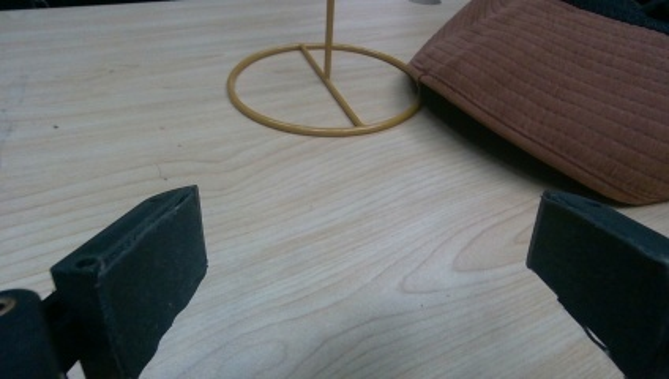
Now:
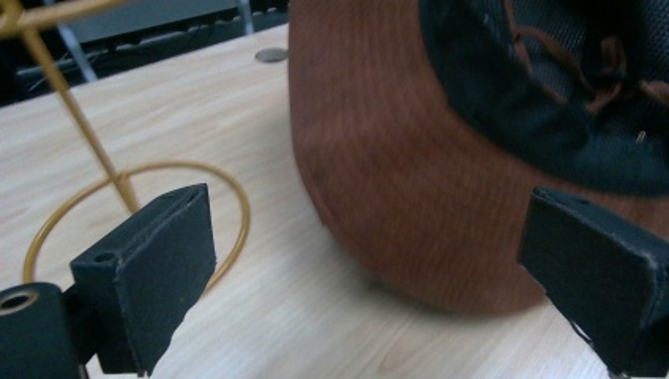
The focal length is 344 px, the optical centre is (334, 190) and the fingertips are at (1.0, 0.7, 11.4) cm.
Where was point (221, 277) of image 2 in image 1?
[398, 123]
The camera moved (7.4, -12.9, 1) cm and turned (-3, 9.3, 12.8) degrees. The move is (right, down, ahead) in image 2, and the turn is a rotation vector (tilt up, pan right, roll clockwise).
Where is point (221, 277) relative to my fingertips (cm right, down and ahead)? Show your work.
In image 1: (398, 123)
Lens distortion: small
Without the rotation = (398, 123) rotated by (3, -9.3, -12.8) degrees = (324, 99)
Disparity in y = 99 − 277 = -178 px
Pixels from centre = 99 − 190 = -91 px
Depth = (focal length × move down − pixels from centre × move ahead) ÷ disparity = (344 × (-12.9) − (-91) × 1) ÷ (-178) = (-4437.6 − (-91)) ÷ (-178) = -4346.6 ÷ (-178) = 24.4 cm
Right of the camera = (x − centre x) × depth ÷ focal length = (221 − 334) × 24.4 ÷ 344 = -8.0 cm
Down from the camera = (y − centre y) × depth ÷ focal length = (277 − 190) × 24.4 ÷ 344 = 6.2 cm
From the fingertips = (right, down, depth) − fingertips = (-8.0, 6.2, 24.4) − (1.0, 0.7, 11.4) = (-9.0, 5.5, 13.0) cm
Between the fingers? no
